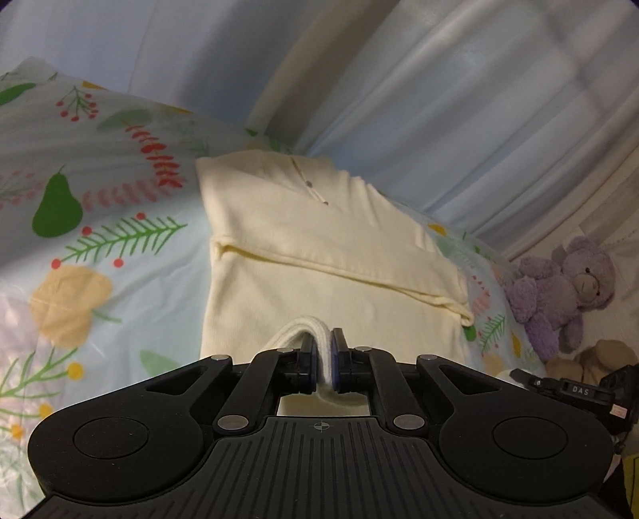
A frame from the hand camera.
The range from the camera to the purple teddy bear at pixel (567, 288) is 23.0 in.
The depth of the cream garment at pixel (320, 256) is 13.7 in.
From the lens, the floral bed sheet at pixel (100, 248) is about 8.6 in away.
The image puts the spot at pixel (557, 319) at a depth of 24.0 in.
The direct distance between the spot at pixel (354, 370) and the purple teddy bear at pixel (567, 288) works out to 31.5 in.
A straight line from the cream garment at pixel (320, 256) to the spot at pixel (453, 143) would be 16.0 in long.
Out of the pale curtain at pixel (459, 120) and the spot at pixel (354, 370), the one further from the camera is the pale curtain at pixel (459, 120).
